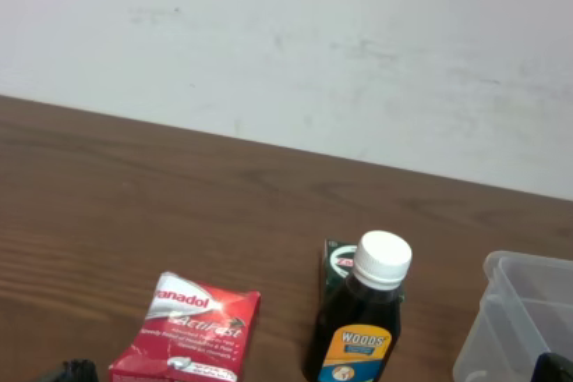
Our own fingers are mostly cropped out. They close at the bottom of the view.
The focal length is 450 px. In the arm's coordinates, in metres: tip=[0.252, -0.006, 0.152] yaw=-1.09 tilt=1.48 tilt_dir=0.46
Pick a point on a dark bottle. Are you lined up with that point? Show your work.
Dark bottle: at (358, 318)
Where the gripper would land if lowered straight down: below the picture
Offset right in the picture ≈ 0.053 m
Offset up in the picture ≈ 0.128 m
Picture right, in the arm's axes = (cos(yaw), sin(yaw)) = (cos(-1.09), sin(-1.09)) = (0.462, -0.887)
Picture up, in the arm's axes = (-sin(yaw), cos(yaw)) = (0.887, 0.462)
Move = offset right · picture right + offset up · picture up = 0.053 · (0.462, -0.887) + 0.128 · (0.887, 0.462) = (0.138, 0.012) m
Goal = tip + move = (0.252, -0.006) + (0.138, 0.012) = (0.390, 0.006) m
Distance to move = √(0.138² + 0.012²) = 0.139 m
Lined up (within 0.02 m)? 0.139 ≥ 0.02, so no
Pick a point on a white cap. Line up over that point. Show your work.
White cap: at (382, 255)
Where the gripper would land if lowered straight down: below the picture
Offset right in the picture ≈ 0.056 m
Offset up in the picture ≈ 0.135 m
Picture right, in the arm's axes = (cos(yaw), sin(yaw)) = (cos(-1.09), sin(-1.09)) = (0.462, -0.887)
Picture up, in the arm's axes = (-sin(yaw), cos(yaw)) = (0.887, 0.462)
Move = offset right · picture right + offset up · picture up = 0.056 · (0.462, -0.887) + 0.135 · (0.887, 0.462) = (0.146, 0.013) m
Goal = tip + move = (0.252, -0.006) + (0.146, 0.013) = (0.398, 0.007) m
Distance to move = √(0.146² + 0.013²) = 0.147 m
Lined up already (within 0.02 m)? 0.147 ≥ 0.02, so no
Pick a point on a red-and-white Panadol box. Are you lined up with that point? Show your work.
Red-and-white Panadol box: at (176, 372)
Where the gripper would land if lowered straight down: below the picture
Offset right in the picture ≈ -0.041 m
Offset up in the picture ≈ 0.103 m
Picture right, in the arm's axes = (cos(yaw), sin(yaw)) = (cos(-1.09), sin(-1.09)) = (0.462, -0.887)
Picture up, in the arm's axes = (-sin(yaw), cos(yaw)) = (0.887, 0.462)
Move = offset right · picture right + offset up · picture up = -0.041 · (0.462, -0.887) + 0.103 · (0.887, 0.462) = (0.072, 0.084) m
Goal = tip + move = (0.252, -0.006) + (0.072, 0.084) = (0.324, 0.078) m
Distance to move = √(0.072² + 0.084²) = 0.111 m
Lined up (within 0.02 m)? 0.111 ≥ 0.02, so no
